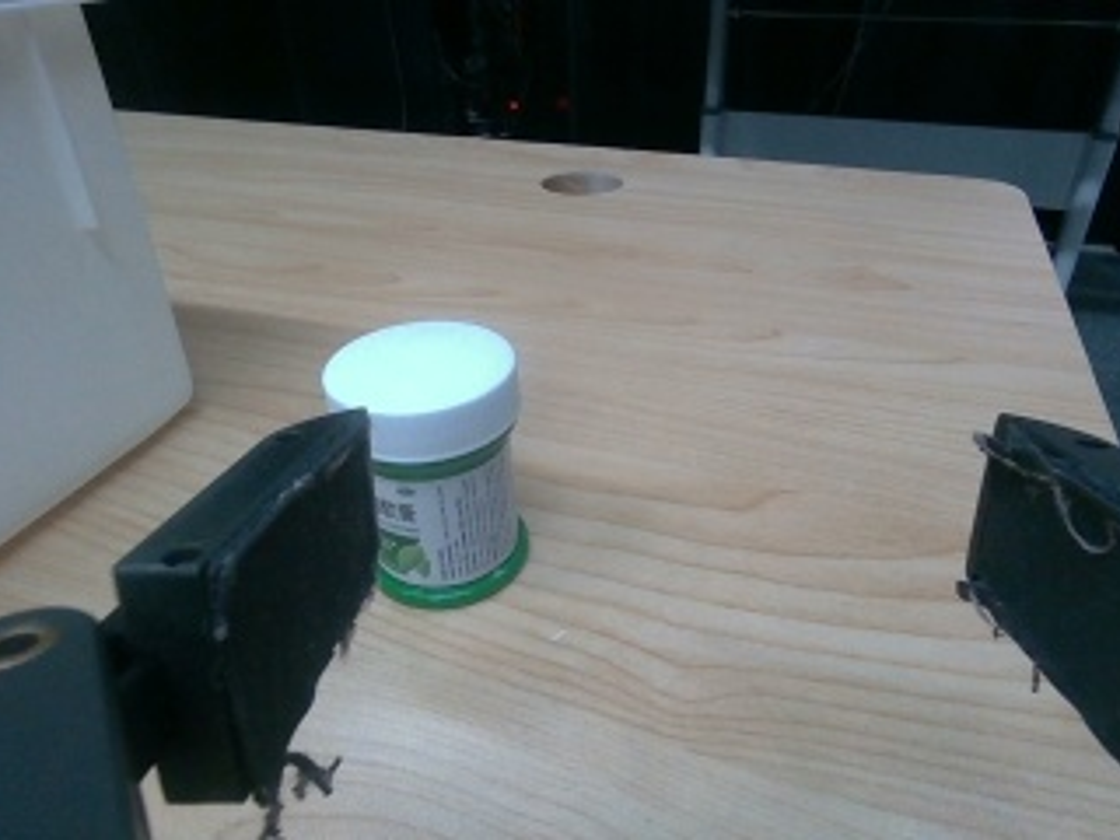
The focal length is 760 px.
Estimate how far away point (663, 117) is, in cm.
184.2
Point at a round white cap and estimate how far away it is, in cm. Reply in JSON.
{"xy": [425, 372], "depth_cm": 15.8}
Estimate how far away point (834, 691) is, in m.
0.154
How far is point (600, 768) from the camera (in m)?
0.140
